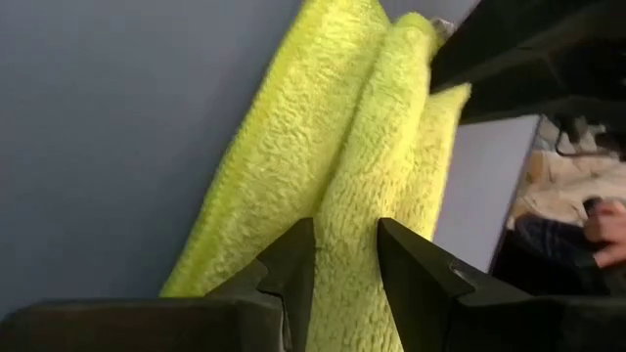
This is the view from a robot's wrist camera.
To line the gripper up with the towel @ (362, 166), it needs to move 0.5 cm right.
Seen from the wrist camera, the towel @ (362, 166) sits off the gripper axis vertically, at 2.4 cm up.
